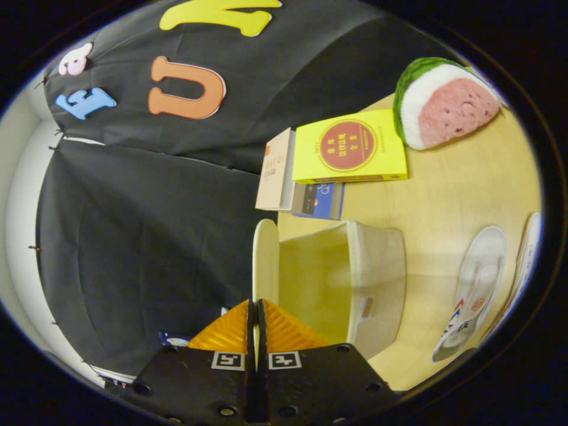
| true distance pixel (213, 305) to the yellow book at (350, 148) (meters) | 1.038 |
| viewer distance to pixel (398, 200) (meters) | 0.340 |
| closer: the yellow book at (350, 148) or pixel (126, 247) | yellow book at (350, 148) |
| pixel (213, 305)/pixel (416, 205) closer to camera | pixel (416, 205) |
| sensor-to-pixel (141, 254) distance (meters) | 0.740 |
